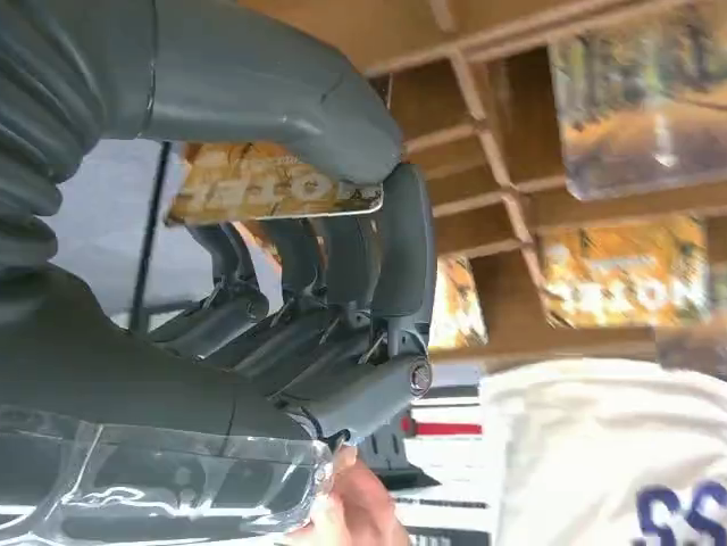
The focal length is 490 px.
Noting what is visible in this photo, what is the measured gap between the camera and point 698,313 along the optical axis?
0.165 m

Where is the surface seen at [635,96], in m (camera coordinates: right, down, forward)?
(0.078, -0.051, 0.136)

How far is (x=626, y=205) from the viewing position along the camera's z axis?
163 millimetres

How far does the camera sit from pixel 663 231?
0.552ft

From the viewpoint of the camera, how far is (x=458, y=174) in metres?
0.170

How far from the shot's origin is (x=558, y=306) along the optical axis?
18.6cm

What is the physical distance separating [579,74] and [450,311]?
0.117m

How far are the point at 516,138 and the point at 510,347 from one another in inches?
3.89

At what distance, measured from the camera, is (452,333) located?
0.752ft

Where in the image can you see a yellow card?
(267, 183)

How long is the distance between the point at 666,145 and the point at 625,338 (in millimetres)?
88

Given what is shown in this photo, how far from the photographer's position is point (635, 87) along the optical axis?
0.136 m

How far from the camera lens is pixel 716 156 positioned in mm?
130

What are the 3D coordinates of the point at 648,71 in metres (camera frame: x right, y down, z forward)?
(0.080, -0.057, 0.133)
